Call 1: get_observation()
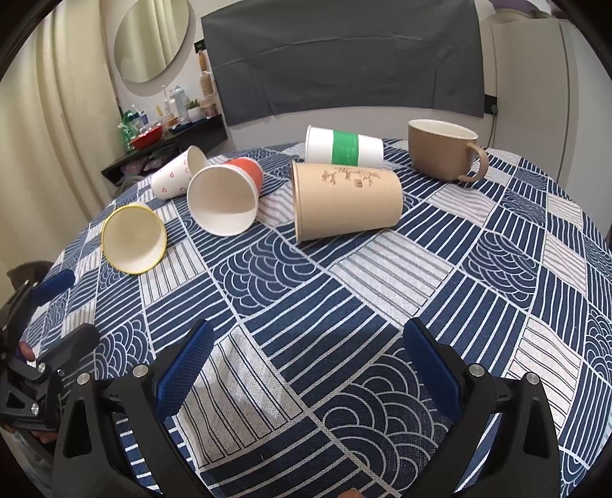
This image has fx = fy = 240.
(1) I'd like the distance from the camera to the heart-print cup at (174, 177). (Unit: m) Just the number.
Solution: 0.31
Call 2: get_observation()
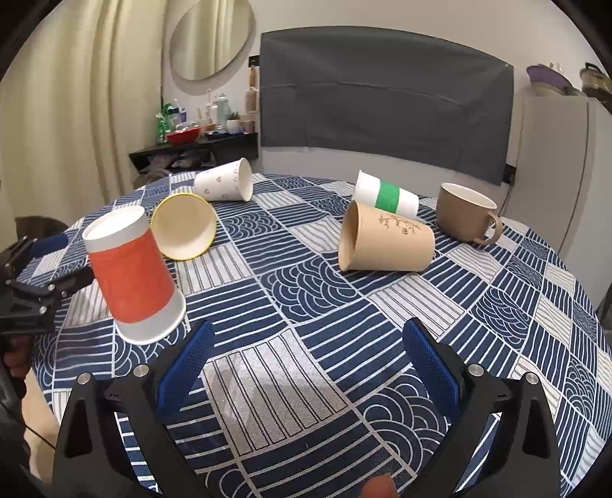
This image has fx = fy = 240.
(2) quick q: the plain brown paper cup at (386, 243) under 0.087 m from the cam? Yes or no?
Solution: no
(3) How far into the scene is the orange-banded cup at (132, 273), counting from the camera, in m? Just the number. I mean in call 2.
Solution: 0.12
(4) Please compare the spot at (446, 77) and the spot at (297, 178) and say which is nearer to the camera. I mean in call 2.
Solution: spot at (297, 178)
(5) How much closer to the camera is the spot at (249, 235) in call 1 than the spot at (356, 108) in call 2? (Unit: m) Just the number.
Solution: 0.59
